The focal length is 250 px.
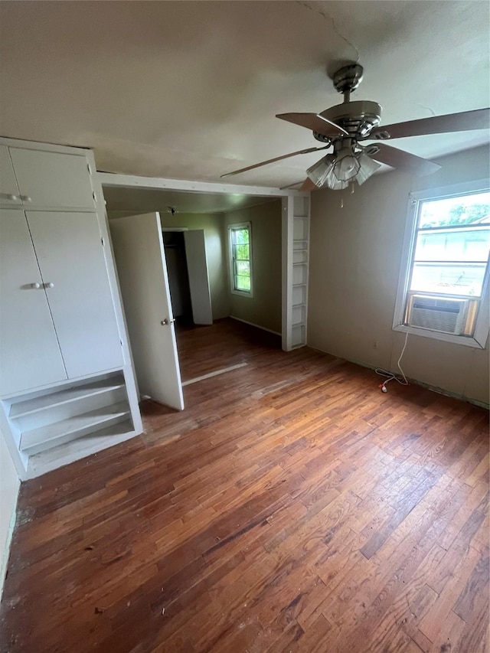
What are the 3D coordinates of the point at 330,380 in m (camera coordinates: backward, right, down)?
(-3.26, 1.09, 0.69)

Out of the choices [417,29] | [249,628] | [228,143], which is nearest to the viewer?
[417,29]

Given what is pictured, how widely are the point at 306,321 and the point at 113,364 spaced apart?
3.05 metres

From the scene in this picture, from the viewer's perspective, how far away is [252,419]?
2578mm

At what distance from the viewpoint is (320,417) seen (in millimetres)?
2568

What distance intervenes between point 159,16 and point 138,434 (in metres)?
2.70

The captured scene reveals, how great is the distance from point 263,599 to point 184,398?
200 centimetres

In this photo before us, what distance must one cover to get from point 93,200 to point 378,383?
11.3ft

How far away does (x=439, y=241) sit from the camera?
8.77 ft

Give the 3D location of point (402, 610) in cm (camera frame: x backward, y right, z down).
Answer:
(-121, 75, 135)

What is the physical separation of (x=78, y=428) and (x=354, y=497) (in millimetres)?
2291

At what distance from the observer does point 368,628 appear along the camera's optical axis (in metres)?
1.16

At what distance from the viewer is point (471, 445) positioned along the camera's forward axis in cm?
214

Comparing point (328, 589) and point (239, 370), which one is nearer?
point (328, 589)

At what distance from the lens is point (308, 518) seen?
1.63 metres

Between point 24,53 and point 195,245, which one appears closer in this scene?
point 24,53

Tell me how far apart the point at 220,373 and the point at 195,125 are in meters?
2.76

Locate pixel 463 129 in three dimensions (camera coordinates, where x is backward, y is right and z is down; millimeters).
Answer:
(-1140, 977, -880)

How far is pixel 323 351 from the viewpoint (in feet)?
13.5

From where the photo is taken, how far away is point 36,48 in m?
0.94

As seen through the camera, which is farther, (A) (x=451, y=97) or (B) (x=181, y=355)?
(B) (x=181, y=355)

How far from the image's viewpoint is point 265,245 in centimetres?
482

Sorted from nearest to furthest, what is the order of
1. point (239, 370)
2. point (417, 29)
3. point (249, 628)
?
point (417, 29)
point (249, 628)
point (239, 370)
